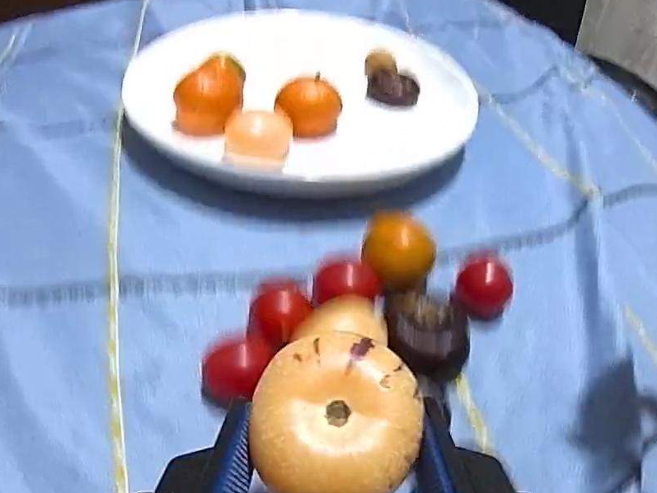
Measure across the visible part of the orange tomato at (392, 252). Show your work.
True size ≈ 3.7 cm
Opposite edges: (361, 252), (436, 252)
Size in the image = 436 - 361 = 75 px
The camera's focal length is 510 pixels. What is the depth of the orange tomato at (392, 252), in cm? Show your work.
Depth = focal length × true size / size in the image = 510 × 3.7 / 75 = 25.2 cm
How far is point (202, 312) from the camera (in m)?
0.241
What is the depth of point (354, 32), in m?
0.424
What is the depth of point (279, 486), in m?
0.102
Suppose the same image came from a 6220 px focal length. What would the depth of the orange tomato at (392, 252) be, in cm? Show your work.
Depth = focal length × true size / size in the image = 6220 × 3.7 / 75 = 306.9 cm
